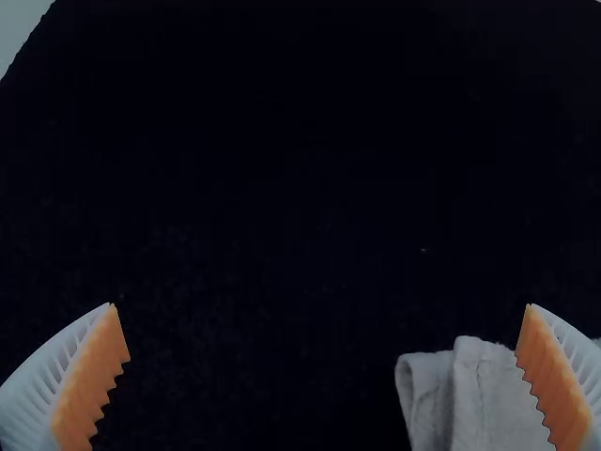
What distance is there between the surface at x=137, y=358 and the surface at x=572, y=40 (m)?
Around 0.597 metres, point to point.
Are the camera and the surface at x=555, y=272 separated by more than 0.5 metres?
No.
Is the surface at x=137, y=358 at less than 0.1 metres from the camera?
No.
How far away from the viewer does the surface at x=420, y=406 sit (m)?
Around 0.226 metres.
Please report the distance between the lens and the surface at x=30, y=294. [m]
0.234 metres from the camera.
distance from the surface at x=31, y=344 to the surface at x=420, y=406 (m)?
It's about 0.197 metres.
